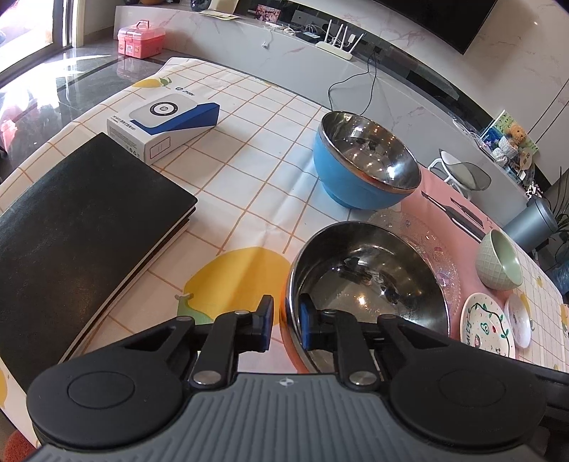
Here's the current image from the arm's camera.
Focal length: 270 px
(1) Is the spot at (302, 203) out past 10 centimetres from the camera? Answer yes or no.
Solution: Yes
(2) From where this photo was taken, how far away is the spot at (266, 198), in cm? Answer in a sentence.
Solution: The spot at (266, 198) lies at roughly 26 centimetres from the camera.
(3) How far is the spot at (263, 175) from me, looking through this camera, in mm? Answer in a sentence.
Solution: The spot at (263, 175) is at a depth of 282 millimetres.
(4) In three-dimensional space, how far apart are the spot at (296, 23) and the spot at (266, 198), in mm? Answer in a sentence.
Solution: A string stretched from the spot at (296, 23) to the spot at (266, 198) would measure 1545 millimetres.
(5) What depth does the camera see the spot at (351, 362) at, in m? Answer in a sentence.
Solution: The spot at (351, 362) appears at a camera distance of 0.07 metres.
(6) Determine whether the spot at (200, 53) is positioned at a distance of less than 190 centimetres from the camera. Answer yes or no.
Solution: Yes
